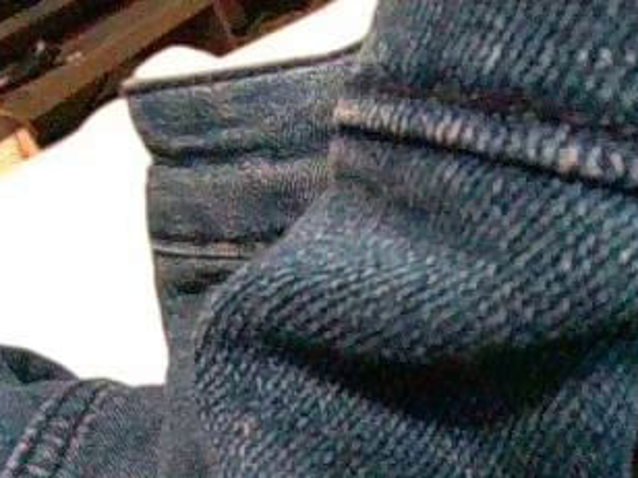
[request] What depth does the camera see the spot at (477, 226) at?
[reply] 56 millimeters
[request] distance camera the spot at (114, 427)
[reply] 115 millimeters
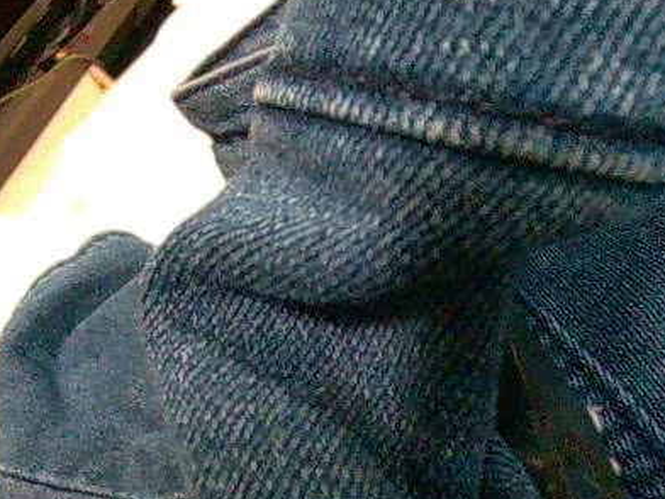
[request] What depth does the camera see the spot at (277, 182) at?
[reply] 64 millimeters
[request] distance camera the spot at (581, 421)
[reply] 73 millimeters
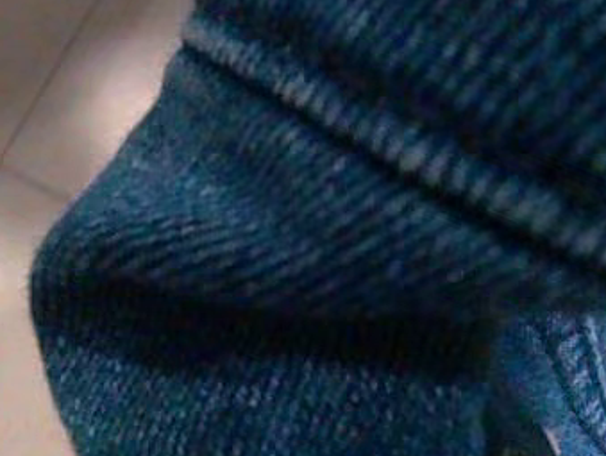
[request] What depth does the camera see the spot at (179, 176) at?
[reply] 62 millimeters
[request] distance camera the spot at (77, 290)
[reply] 61 millimeters
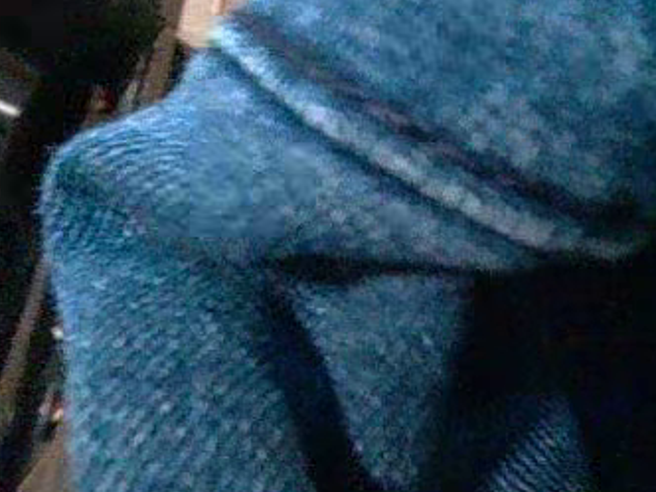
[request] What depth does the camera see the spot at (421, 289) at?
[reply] 63 millimeters
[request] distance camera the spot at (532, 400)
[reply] 66 millimeters
